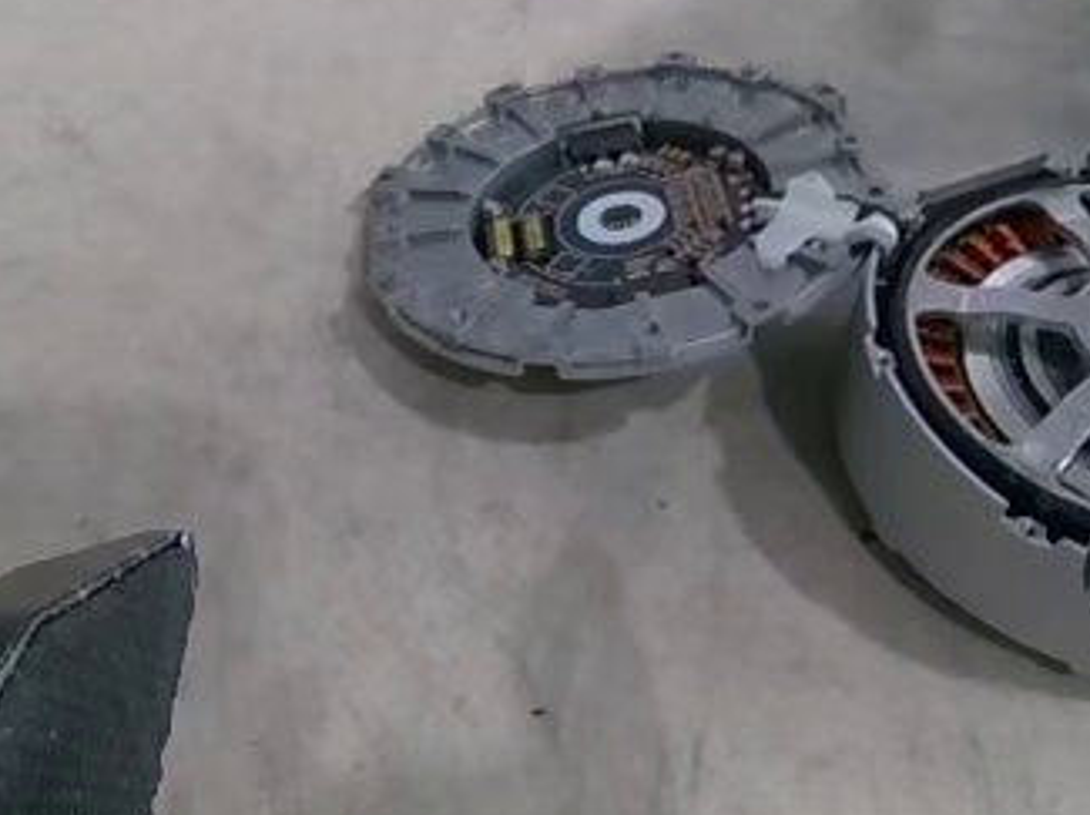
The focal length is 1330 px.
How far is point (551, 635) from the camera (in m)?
0.195
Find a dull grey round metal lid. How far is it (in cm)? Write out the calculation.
Location: (612, 223)
Edges: (371, 268), (865, 174)
Apparent span = sqrt((865 - 371)**2 + (268 - 174)**2) = 503 px
Actual span ~ 8.6 cm
Distance = focal length * actual span / apparent span = 1330 * 8.6 / 503 = 22.7 cm
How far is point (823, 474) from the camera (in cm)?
21.8
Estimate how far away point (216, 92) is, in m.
0.267
